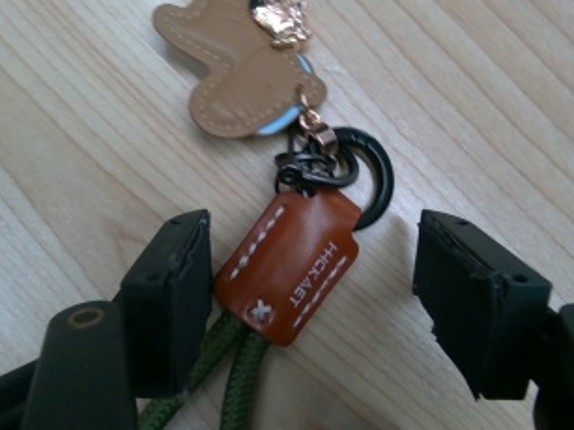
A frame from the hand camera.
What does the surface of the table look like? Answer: It is pale with a streaky wood grain running diagonally.
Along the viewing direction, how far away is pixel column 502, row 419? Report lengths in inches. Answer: 4.3 inches
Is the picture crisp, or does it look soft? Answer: It looks a little soft and grainy, with fine details not very crisp.
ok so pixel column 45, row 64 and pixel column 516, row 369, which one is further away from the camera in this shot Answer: pixel column 45, row 64
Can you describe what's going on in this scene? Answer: A reddish-brown leather piece with a green cord and a black ring lies on a table, between two black gripper fingers. A tan charm with a bit of light blue and some shiny metal is attached near the ring.
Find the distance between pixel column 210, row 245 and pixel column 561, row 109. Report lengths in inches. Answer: 4.2 inches
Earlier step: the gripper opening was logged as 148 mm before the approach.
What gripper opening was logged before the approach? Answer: 148 mm
